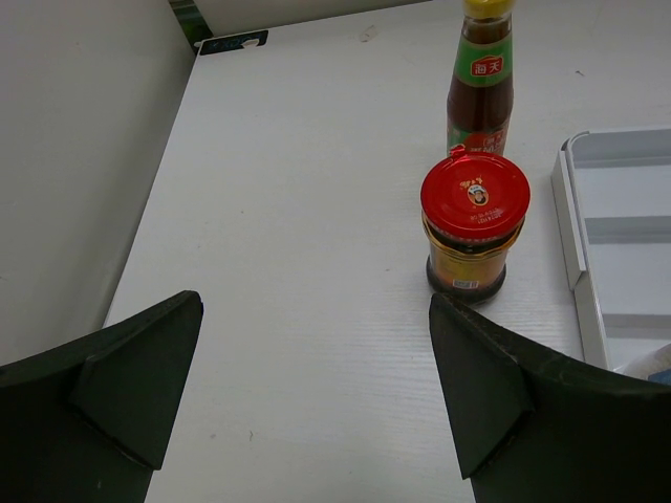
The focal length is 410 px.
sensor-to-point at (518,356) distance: 8.5 centimetres.
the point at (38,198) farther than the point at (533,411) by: 35.2 centimetres.
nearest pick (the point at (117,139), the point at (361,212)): The point at (361,212).
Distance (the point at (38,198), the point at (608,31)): 65.0 centimetres.
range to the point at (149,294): 45.0 centimetres.
